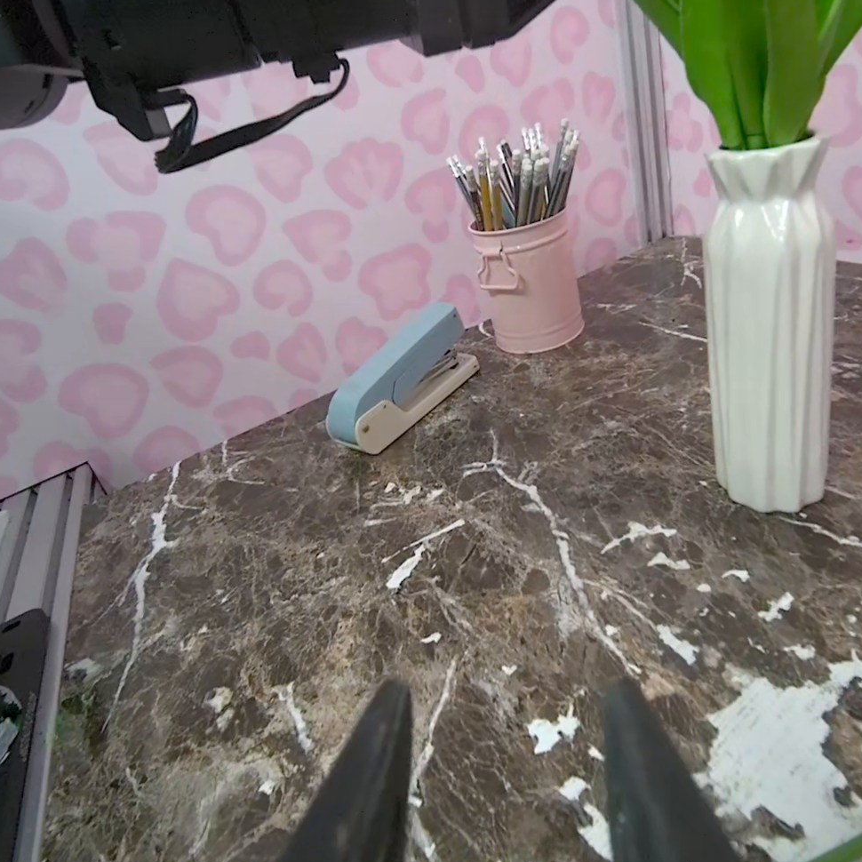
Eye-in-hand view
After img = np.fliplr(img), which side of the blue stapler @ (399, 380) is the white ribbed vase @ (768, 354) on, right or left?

left

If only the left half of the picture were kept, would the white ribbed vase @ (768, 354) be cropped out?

yes

